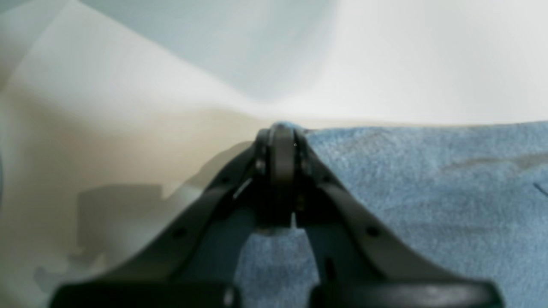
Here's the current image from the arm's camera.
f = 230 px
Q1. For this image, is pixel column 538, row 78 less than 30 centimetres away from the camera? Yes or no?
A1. yes

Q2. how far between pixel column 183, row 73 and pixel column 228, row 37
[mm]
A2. 40 millimetres

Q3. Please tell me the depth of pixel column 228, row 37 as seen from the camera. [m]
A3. Maybe 0.162 metres.

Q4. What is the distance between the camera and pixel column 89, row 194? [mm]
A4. The depth is 149 millimetres.

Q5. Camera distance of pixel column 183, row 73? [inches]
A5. It's about 6.2 inches away.

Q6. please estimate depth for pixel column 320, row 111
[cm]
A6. Roughly 16.5 centimetres.

